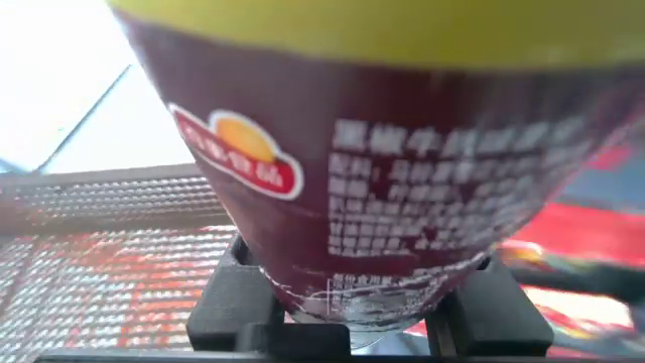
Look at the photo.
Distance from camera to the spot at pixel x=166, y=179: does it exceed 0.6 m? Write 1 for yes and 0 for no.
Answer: 0
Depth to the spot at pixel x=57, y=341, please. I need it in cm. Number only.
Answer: 32.7
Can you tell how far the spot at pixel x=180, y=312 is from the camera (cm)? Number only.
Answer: 34.1
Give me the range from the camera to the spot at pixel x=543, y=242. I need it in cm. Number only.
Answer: 24.9
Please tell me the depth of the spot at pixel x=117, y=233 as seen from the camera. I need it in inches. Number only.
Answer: 15.6
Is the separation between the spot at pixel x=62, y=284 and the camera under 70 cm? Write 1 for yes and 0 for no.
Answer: 1
